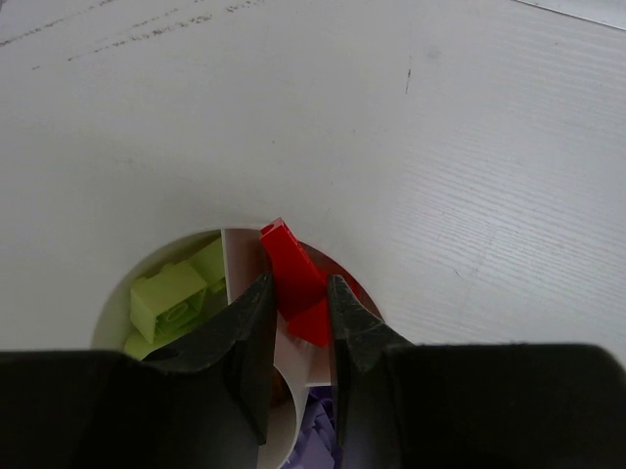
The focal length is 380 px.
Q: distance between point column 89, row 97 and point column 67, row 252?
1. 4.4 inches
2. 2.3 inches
1. 4.4 inches
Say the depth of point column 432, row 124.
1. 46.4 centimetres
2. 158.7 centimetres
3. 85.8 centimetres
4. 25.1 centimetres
4. 25.1 centimetres
